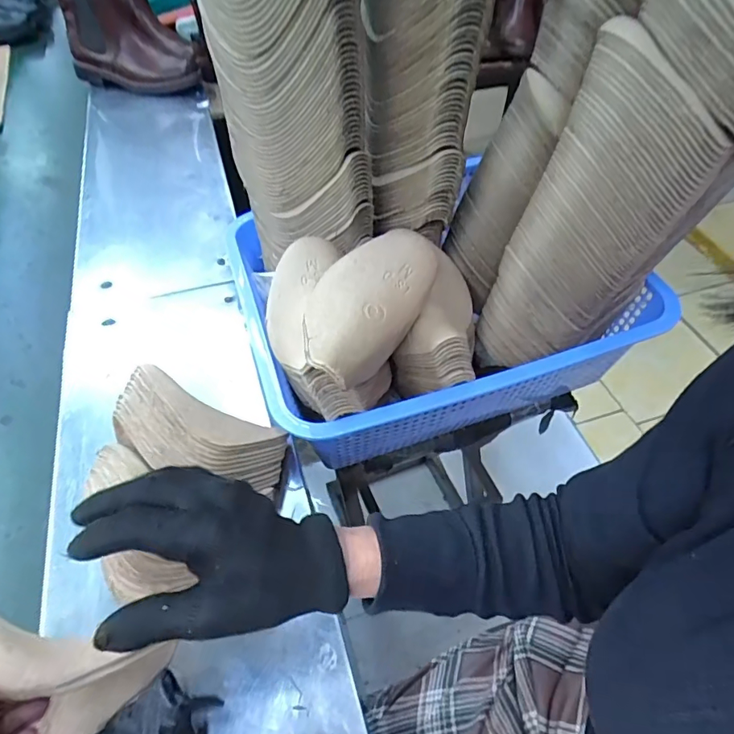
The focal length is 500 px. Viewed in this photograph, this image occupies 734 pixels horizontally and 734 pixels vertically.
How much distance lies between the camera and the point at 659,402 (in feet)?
4.634

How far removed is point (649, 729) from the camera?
205mm

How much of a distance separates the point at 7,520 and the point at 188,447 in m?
0.236

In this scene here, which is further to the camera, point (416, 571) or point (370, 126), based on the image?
point (370, 126)

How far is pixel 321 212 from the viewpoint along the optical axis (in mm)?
497

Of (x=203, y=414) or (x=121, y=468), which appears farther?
(x=203, y=414)

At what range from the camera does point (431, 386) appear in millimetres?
495

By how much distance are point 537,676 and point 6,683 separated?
362 millimetres

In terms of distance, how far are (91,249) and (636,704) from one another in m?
0.764

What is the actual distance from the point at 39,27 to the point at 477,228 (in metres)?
1.335

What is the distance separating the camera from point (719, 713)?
0.610 ft

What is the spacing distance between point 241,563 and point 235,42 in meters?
0.383

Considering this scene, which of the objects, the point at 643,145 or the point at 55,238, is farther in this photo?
the point at 55,238

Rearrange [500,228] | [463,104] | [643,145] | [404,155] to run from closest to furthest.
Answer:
[643,145] < [463,104] < [404,155] < [500,228]

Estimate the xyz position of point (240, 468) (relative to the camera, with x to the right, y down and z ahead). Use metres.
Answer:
(-0.108, 0.086, 0.424)

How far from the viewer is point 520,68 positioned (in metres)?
1.343

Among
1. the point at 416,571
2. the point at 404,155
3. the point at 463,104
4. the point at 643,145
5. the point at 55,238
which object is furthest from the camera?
the point at 55,238

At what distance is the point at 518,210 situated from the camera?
0.529 m

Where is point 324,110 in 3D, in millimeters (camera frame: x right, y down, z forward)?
(-34, -208, 404)

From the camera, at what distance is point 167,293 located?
0.650 meters

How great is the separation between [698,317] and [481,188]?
4.282 ft

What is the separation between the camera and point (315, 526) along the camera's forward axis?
12.75 inches

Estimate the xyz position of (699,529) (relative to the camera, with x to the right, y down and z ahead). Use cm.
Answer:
(14.0, 6.8, 21.0)
